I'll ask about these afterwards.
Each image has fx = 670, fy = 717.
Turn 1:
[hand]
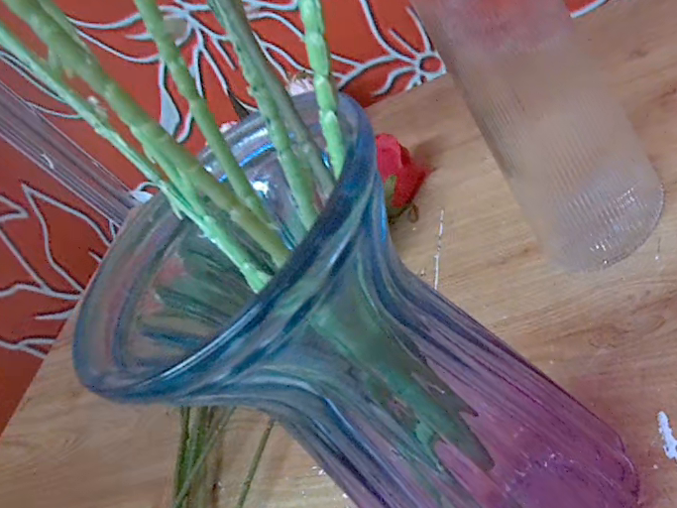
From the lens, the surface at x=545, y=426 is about 24.6 centimeters away.
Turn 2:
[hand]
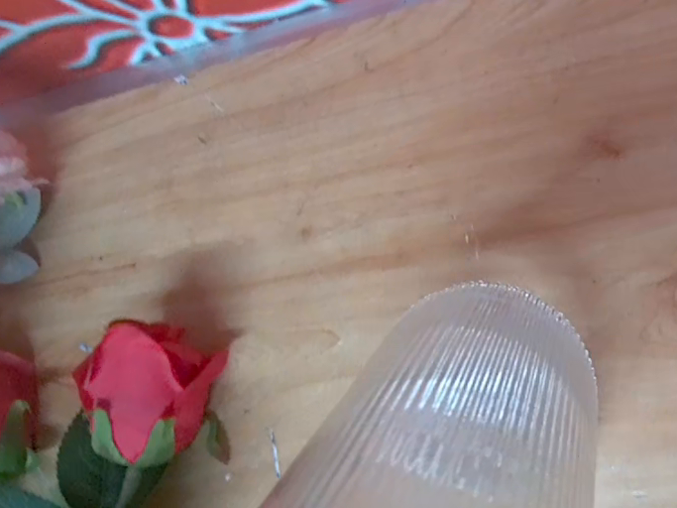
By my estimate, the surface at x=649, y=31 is 27.4 centimeters from the camera.
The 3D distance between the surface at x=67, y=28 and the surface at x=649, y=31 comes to 31.7 centimeters.
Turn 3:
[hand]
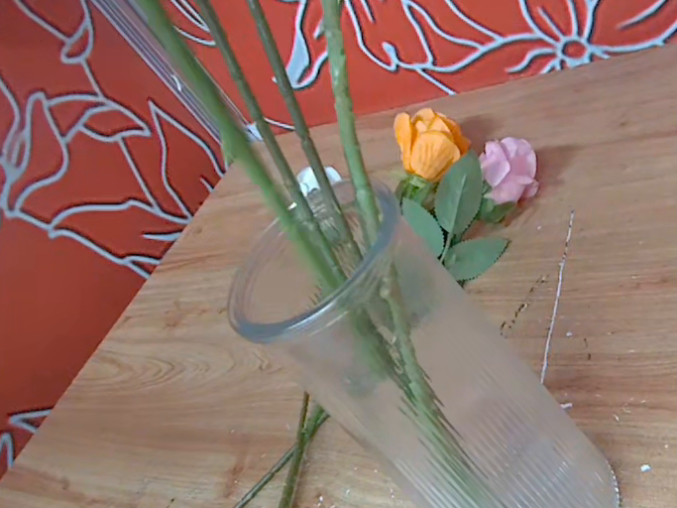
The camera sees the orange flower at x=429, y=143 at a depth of 59.5 centimeters.
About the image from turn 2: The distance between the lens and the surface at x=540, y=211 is 28.2 centimeters.
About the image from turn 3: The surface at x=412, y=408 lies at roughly 24.2 centimeters from the camera.
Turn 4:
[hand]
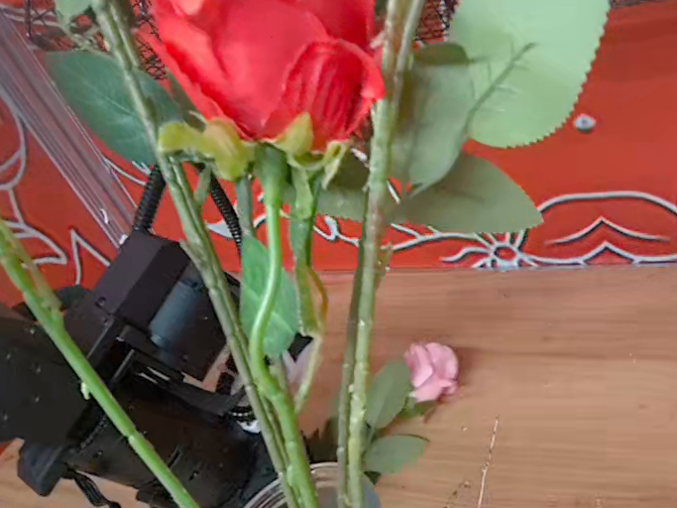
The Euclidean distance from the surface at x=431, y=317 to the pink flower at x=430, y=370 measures 13.4 centimeters.
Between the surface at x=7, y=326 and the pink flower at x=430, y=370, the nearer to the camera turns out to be the surface at x=7, y=326.
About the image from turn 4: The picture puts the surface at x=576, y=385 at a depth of 52.3 centimeters.
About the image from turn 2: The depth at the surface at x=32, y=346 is 42.5 centimeters.
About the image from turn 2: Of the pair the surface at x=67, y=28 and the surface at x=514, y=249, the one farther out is the surface at x=67, y=28.
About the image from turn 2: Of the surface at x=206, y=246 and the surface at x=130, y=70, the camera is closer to the surface at x=206, y=246.
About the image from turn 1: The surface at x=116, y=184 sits 103.6 centimeters from the camera.
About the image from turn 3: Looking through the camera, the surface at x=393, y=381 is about 23.5 centimeters away.
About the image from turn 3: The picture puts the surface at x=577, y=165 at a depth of 52.1 centimeters.
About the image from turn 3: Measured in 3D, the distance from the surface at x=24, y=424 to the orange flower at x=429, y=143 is 52.6 centimeters.
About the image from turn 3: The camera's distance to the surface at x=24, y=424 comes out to 82.6 centimeters.
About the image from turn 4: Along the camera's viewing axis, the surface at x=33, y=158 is 93.3 centimeters out.
